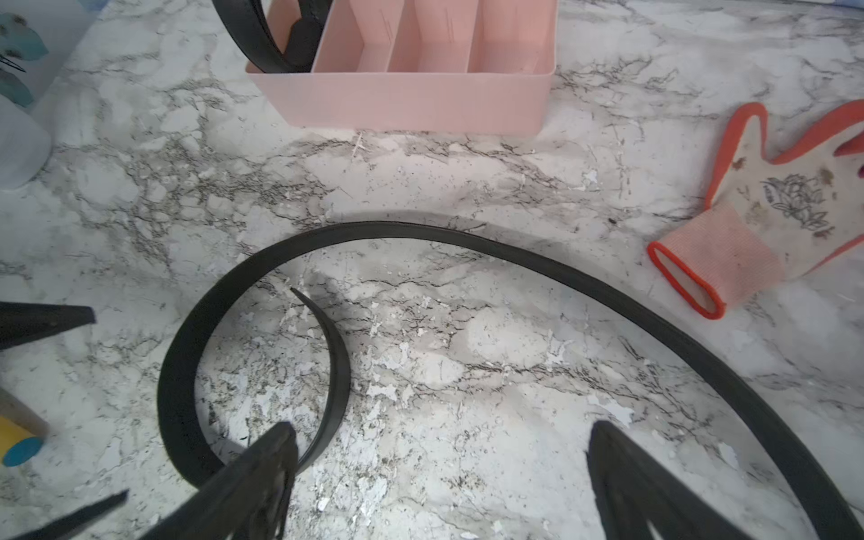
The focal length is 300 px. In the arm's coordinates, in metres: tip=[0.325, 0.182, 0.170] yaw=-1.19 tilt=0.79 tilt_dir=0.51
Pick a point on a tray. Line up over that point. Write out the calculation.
Tray: pixel (407, 97)
Spot straight below the gripper: (461, 399)
Gap right in the image ~ -0.044 m
Gap up in the image ~ 0.248 m
Image right, in the arm's axes = (cos(yaw), sin(yaw)) = (cos(-1.19), sin(-1.19)) = (0.372, -0.928)
Image up, in the arm's axes = (-sin(yaw), cos(yaw)) = (0.928, 0.372)
Move = gap right * image right + gap up * image up = -0.044 * (0.372, -0.928) + 0.248 * (0.928, 0.372) = (0.214, 0.133) m
New position = tip + move = (0.325, 0.182) + (0.214, 0.133) = (0.539, 0.315) m
Distance to move = sqrt(0.214**2 + 0.133**2) = 0.252 m
Already lined up (within 0.02 m)? 0.252 >= 0.02, so no
